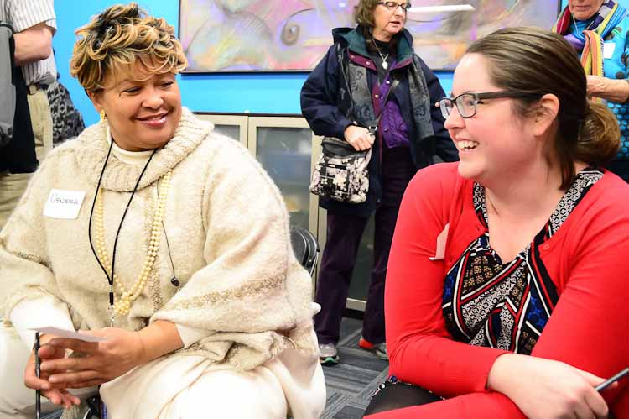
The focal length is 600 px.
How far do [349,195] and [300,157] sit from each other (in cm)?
86

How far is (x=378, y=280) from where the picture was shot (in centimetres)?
283

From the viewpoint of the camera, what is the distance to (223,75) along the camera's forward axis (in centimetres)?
411

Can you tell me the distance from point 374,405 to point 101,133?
88cm

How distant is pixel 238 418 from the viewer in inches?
42.9

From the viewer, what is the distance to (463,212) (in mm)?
1228

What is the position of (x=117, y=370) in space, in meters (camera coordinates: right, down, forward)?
(-0.37, 0.30, 1.13)

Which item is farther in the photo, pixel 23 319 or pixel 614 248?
pixel 23 319

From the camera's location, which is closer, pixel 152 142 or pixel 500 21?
pixel 152 142

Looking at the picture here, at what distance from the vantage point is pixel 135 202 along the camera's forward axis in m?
1.31

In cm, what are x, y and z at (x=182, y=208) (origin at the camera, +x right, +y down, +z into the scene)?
(-28, 0, 128)

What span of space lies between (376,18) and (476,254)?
170 cm

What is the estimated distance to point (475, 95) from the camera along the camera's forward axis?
1110mm

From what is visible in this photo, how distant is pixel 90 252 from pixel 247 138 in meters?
2.17

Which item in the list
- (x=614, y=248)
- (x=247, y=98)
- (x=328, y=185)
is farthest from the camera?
(x=247, y=98)

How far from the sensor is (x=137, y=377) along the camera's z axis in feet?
3.90

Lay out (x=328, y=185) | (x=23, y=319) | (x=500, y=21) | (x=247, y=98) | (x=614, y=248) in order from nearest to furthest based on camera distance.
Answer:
(x=614, y=248) < (x=23, y=319) < (x=328, y=185) < (x=500, y=21) < (x=247, y=98)

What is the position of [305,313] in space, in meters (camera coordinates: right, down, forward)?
(-0.02, 0.23, 1.30)

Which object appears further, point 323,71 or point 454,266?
point 323,71

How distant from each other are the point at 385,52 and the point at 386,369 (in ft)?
4.64

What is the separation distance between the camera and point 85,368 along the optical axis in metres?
1.11

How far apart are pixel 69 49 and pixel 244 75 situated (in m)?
1.70

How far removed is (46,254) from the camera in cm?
140
